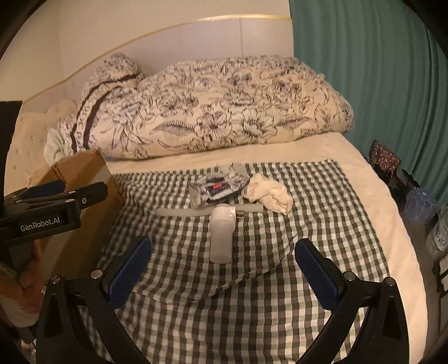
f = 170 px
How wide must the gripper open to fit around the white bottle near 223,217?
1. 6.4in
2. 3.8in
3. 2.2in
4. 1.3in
4.
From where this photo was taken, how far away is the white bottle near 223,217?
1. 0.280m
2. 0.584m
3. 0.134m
1.
